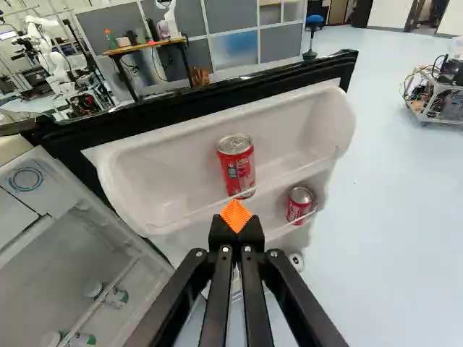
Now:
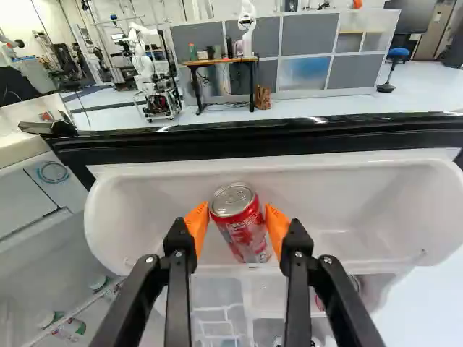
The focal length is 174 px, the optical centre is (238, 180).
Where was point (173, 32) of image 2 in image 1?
[81, 20]
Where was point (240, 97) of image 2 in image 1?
[178, 83]
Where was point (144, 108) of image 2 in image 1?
[68, 113]
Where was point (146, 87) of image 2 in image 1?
[65, 88]
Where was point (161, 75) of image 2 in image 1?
[78, 71]
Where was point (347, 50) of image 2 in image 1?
[270, 22]
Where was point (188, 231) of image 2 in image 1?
moved
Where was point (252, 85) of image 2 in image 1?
[188, 68]
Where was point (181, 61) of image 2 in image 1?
[99, 52]
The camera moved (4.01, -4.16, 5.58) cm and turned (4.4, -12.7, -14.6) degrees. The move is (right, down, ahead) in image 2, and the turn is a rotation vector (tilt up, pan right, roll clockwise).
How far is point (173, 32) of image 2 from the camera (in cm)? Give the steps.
Match in image 1: (81, 20)
Lens distortion: too large to triangulate
Depth by eye ≈ 246.9 cm
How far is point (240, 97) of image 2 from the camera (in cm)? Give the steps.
Match in image 1: (178, 83)
Lens distortion: small
Corrected for the turn = (178, 83) rotated by (-4.4, 12.7, 14.6) degrees = (242, 96)
Shift in x = 242 − 240 = 2 px, too small to triangulate
Depth by eye ≈ 293.3 cm
